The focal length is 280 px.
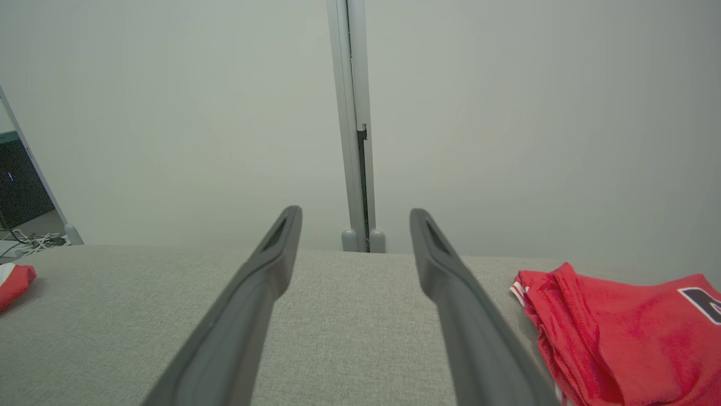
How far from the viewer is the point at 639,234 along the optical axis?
565mm

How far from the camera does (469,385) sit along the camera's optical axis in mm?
59

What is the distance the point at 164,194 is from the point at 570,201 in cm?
101.8

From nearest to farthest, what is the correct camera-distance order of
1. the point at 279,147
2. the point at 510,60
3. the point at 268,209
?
1. the point at 510,60
2. the point at 279,147
3. the point at 268,209

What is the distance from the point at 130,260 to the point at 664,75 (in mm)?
966

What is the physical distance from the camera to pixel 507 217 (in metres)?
0.61

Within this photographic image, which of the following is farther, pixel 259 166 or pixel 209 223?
pixel 209 223

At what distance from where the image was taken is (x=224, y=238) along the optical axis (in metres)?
0.79

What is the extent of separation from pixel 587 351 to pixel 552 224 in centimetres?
46.1

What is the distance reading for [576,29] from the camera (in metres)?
0.45

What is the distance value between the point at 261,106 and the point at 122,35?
0.37 m

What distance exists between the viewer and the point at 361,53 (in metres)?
0.54

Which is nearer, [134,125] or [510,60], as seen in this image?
[510,60]

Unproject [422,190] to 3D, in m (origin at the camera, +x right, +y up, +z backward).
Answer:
(0.142, 0.021, -0.628)

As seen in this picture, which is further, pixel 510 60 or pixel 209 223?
pixel 209 223

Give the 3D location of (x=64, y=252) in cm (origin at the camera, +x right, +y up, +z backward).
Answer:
(-56.5, -10.1, -49.9)

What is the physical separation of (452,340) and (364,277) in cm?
29.1

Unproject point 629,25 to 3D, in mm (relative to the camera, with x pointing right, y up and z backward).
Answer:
(451, 291, -432)

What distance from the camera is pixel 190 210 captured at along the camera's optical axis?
0.78m

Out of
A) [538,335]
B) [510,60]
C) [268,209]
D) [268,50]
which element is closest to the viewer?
[538,335]

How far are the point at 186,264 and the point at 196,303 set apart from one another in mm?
121

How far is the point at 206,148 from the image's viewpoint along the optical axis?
2.242ft

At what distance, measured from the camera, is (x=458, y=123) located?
554 millimetres
